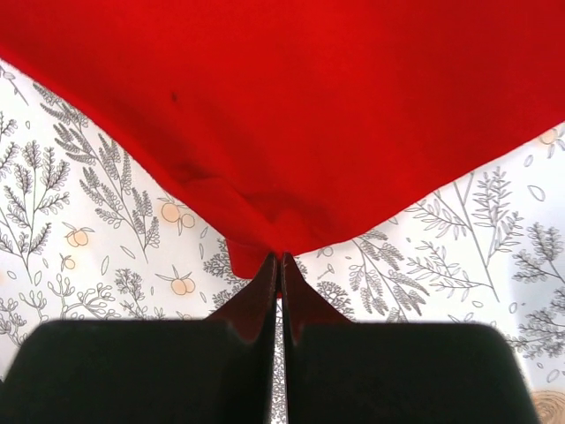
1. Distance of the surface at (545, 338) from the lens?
0.205 m
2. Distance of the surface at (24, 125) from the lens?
0.189 m
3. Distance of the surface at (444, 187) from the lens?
0.184 m
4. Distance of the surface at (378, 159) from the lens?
0.178 m
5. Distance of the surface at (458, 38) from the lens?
0.160 m
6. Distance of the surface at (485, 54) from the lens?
0.161 m
